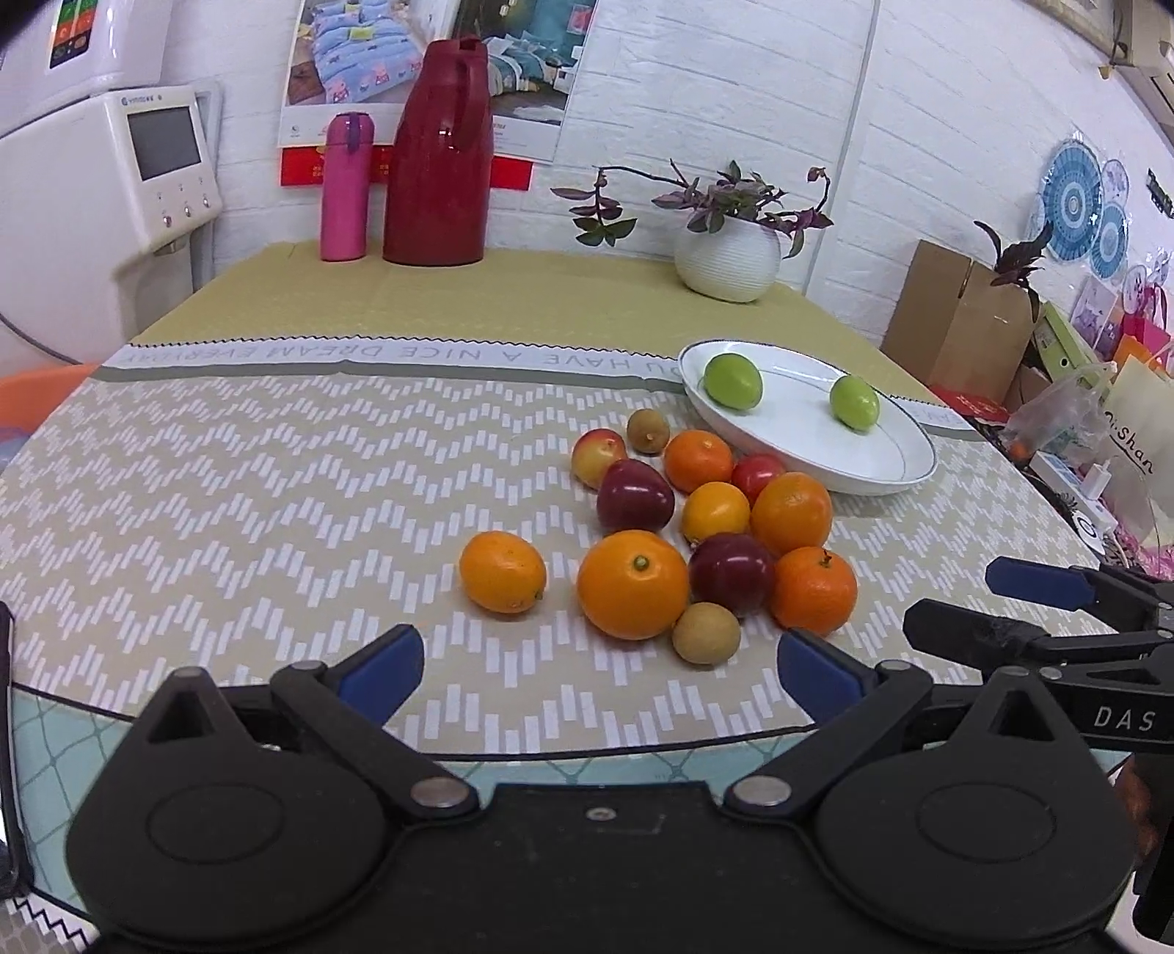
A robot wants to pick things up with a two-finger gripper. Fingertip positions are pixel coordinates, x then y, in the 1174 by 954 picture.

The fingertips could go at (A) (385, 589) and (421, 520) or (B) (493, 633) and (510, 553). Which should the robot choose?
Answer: B

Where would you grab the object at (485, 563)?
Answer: [[434, 558], [572, 631]]

